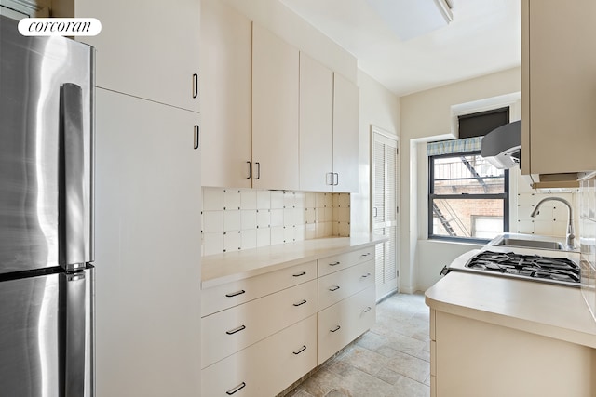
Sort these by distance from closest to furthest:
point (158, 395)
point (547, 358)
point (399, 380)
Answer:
point (547, 358) → point (158, 395) → point (399, 380)

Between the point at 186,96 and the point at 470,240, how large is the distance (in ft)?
12.4

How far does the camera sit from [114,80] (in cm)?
109

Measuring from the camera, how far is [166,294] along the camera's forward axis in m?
1.24

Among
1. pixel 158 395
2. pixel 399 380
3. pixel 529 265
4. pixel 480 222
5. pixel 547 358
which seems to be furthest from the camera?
pixel 480 222

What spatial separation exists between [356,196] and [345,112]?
90 centimetres

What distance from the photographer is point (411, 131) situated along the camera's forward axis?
153 inches

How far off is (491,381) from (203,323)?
1.22 metres

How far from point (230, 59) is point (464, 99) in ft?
9.78

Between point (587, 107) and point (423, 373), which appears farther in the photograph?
point (423, 373)

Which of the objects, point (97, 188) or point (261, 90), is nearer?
point (97, 188)

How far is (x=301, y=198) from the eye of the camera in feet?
9.00

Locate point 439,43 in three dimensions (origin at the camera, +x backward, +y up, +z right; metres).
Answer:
(-2.66, 1.44, 1.31)

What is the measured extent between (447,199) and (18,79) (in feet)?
13.9

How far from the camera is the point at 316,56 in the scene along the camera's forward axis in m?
2.48

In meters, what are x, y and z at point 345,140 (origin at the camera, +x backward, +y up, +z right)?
(-2.70, 0.54, 0.45)

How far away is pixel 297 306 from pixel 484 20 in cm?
267

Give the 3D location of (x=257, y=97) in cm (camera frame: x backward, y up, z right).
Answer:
(-188, 67, -27)

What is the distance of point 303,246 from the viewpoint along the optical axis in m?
2.35

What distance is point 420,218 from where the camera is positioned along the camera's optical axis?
4.07 m

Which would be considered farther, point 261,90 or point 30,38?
point 261,90

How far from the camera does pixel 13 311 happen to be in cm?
71

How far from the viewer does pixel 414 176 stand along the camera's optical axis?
4020 millimetres
